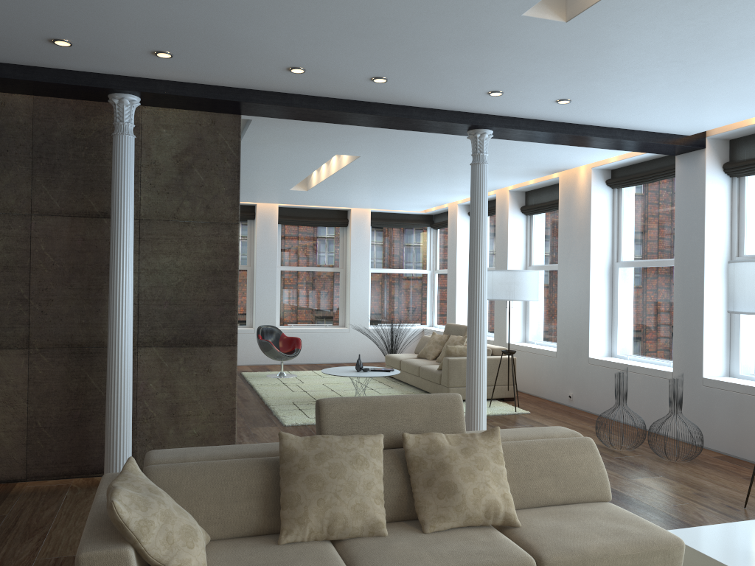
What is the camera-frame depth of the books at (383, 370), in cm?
850.5
